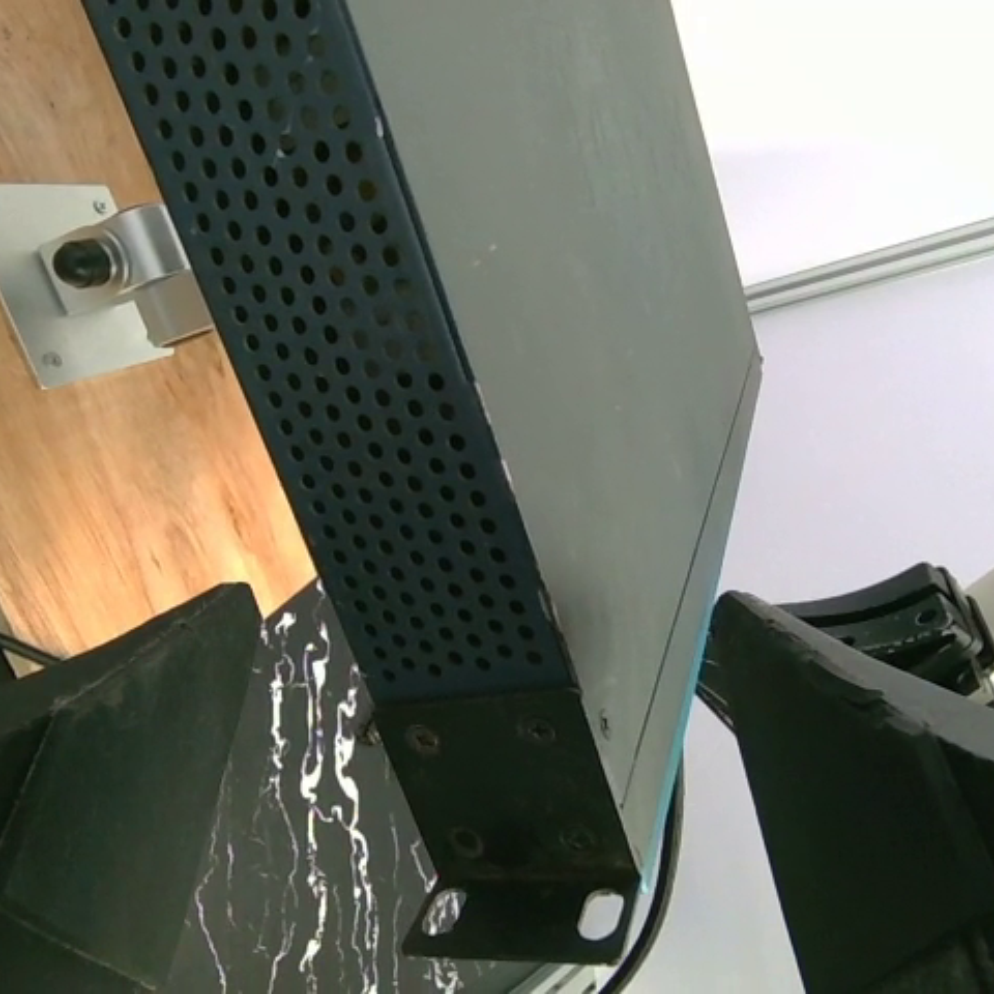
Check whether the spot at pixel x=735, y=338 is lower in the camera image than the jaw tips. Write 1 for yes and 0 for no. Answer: 0
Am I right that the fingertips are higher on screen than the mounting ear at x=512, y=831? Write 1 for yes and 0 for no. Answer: 1
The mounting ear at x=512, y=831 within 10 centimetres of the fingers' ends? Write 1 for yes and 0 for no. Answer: 1
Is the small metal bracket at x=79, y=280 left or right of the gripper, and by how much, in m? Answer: left by 0.202 metres
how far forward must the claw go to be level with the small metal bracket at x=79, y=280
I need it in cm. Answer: ~25.4 centimetres
